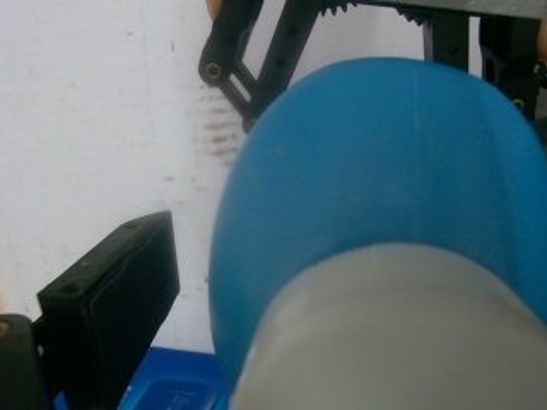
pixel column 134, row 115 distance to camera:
13.1 inches
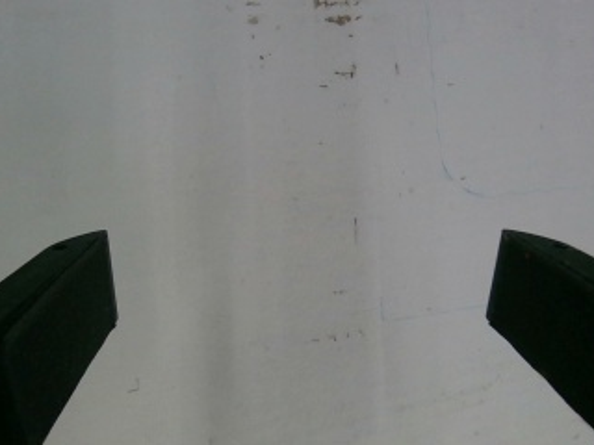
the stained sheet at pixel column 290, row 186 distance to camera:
9.5 inches
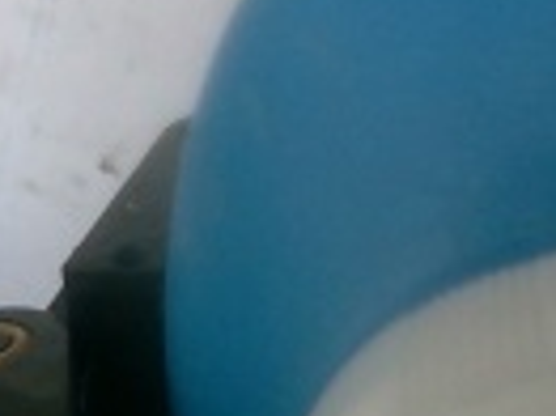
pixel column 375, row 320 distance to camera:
3.0 inches
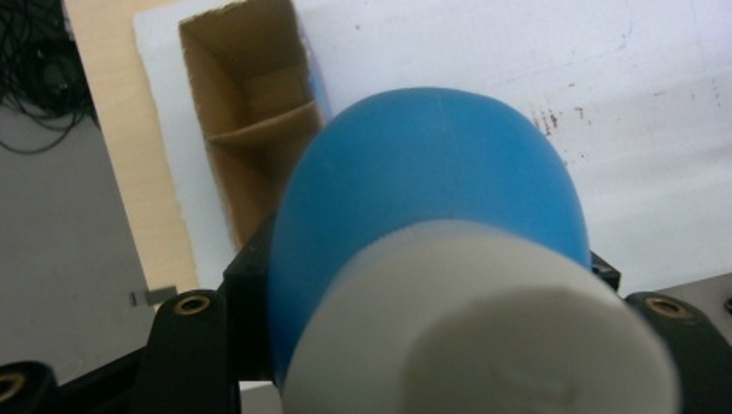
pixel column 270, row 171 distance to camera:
18.1 inches
